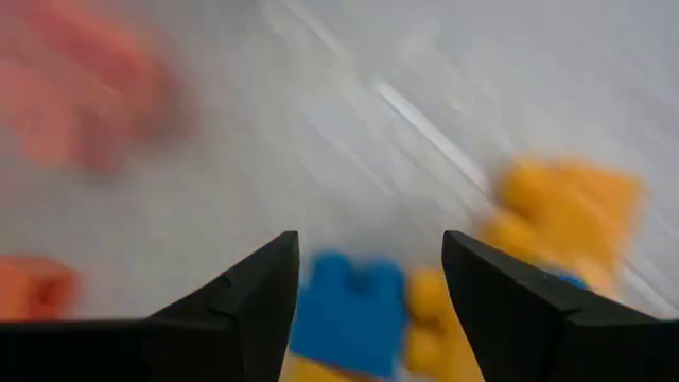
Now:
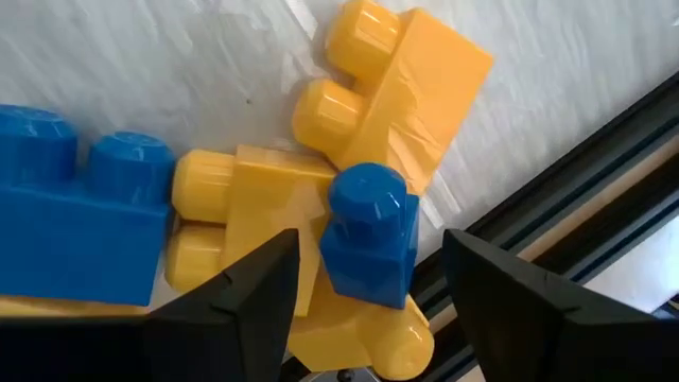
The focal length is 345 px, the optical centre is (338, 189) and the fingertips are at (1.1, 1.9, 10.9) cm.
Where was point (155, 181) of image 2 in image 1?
[392, 287]
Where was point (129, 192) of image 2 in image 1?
[379, 295]
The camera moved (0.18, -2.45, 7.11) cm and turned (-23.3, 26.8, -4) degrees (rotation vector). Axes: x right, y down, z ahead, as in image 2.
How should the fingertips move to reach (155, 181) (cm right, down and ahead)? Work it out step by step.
Same point in image 1: (392, 287)
Lens distortion: small
With the camera's turn undone = (392, 287) rotated by (23.3, -26.8, 4) degrees = (223, 140)
Parallax in x = 223 - 155 = 68 px
Pixels from centre = 223 - 338 = -115 px
Depth = (focal length · move right - pixels from centre · move ahead) / parallax = (345 · 0.18 - (-115) · 7.11) / 68 = (62.1 - (-817.65)) / 68 = 879.75 / 68 = 12.9 cm
Right of the camera = (x - centre x) · depth / focal length = (155 - 338) · 12.9 / 345 = -6.8 cm
Down from the camera = (y - centre y) · depth / focal length = (181 - 189) · 12.9 / 345 = -0.3 cm
From the fingertips = (right, down, depth) - fingertips = (-6.8, -0.3, 12.9) - (1.1, 1.9, 10.9) = (-7.9, -2.2, 2.0) cm
Between the fingers? no
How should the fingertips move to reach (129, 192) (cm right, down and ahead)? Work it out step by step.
Same point in image 1: (379, 295)
Lens distortion: small
With the camera's turn undone = (379, 295) rotated by (23.3, -26.8, 4) degrees = (209, 148)
Parallax in x = 209 - 129 = 80 px
Pixels from centre = 209 - 338 = -129 px
Depth = (focal length · move right - pixels from centre · move ahead) / parallax = (345 · 0.18 - (-129) · 7.11) / 80 = (62.1 - (-917.19)) / 80 = 979.29 / 80 = 12.2 cm
Right of the camera = (x - centre x) · depth / focal length = (129 - 338) · 12.2 / 345 = -7.4 cm
Down from the camera = (y - centre y) · depth / focal length = (192 - 189) · 12.2 / 345 = 0.1 cm
From the fingertips = (right, down, depth) - fingertips = (-7.4, 0.1, 12.2) - (1.1, 1.9, 10.9) = (-8.5, -1.8, 1.3) cm
Between the fingers? no
